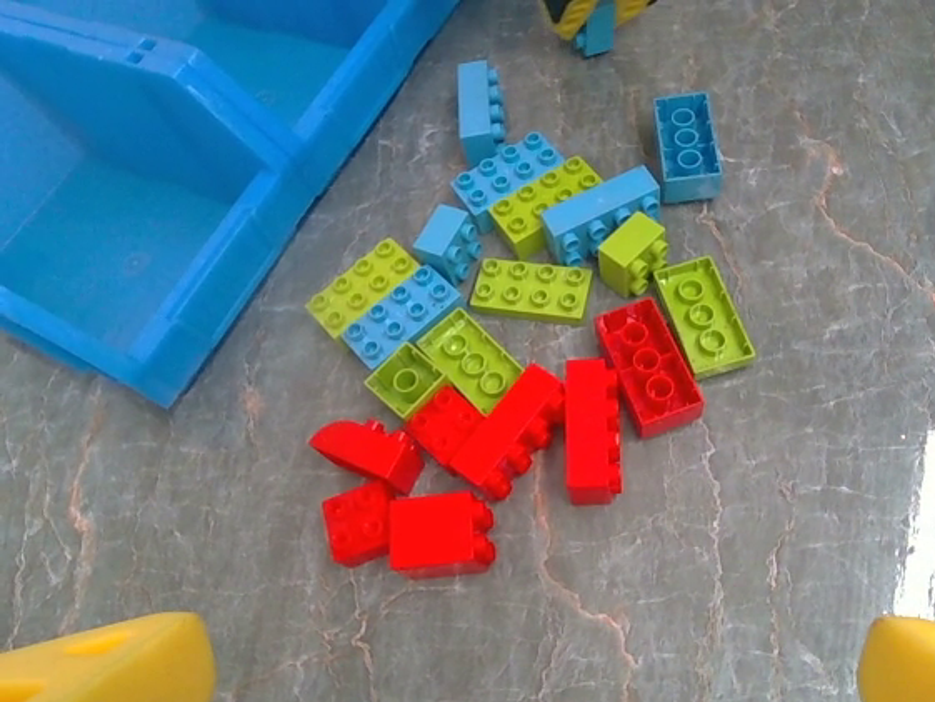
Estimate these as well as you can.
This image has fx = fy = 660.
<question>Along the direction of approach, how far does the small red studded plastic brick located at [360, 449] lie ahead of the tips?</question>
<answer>20.3 centimeters forward.</answer>
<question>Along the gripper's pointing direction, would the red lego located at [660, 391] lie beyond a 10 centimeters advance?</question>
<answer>Yep</answer>
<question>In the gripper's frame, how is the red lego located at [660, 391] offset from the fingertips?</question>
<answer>The hand-frame displacement from the fingertips to the red lego located at [660, 391] is 6.2 centimeters to the right, 6.3 centimeters down and 22.3 centimeters forward.</answer>
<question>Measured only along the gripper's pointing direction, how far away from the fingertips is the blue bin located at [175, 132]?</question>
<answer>The blue bin: 33.6 centimeters.</answer>
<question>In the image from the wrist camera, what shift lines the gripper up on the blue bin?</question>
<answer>The offset is 21.0 centimeters to the left and 4.8 centimeters up.</answer>
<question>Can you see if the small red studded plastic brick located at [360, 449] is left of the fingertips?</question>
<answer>Yep</answer>
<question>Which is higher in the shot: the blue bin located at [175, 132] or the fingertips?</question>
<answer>The blue bin located at [175, 132] is higher in the shot.</answer>
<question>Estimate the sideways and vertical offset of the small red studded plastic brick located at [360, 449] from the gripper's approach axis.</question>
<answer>Aligning the claw with the small red studded plastic brick located at [360, 449] in the gripper's own frame takes 8.3 centimeters to the left and 8.6 centimeters down.</answer>
